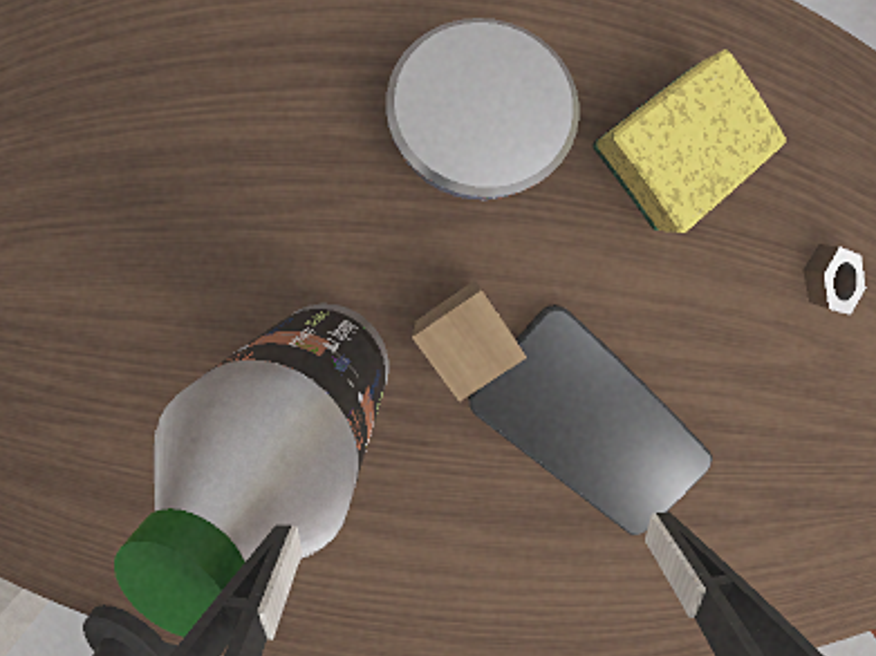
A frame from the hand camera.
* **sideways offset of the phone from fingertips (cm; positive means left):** -8
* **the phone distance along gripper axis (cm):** 14
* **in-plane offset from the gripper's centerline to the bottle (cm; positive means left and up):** (6, 1)
